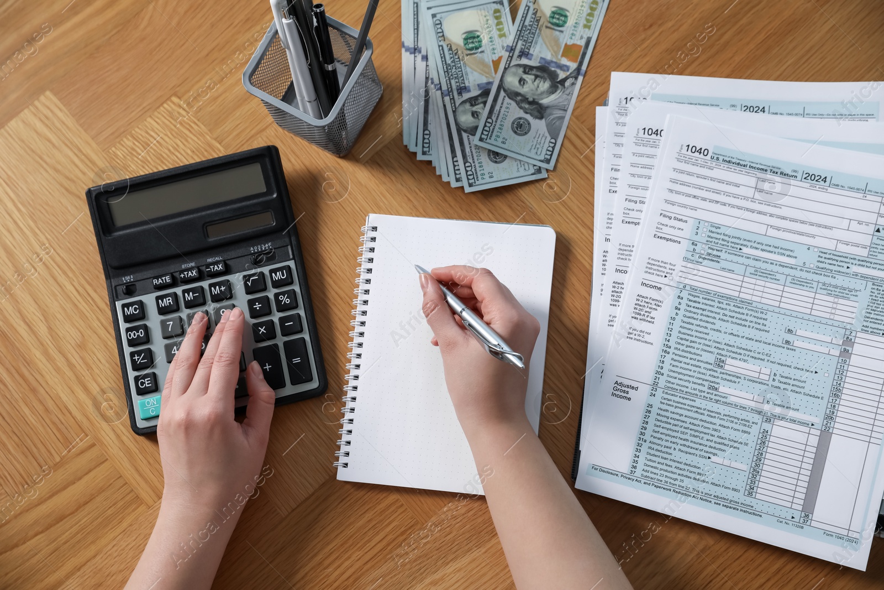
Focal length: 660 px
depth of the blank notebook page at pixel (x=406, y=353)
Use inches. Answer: ~20.3 in.
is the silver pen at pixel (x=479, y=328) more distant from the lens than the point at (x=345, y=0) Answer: No.
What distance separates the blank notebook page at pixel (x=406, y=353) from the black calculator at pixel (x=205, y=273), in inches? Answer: ~6.6 in.
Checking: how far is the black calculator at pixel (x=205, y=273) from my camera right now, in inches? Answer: ~20.2 in.
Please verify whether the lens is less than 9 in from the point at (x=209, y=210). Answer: No.
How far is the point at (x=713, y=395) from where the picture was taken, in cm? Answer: ~50.3 cm.
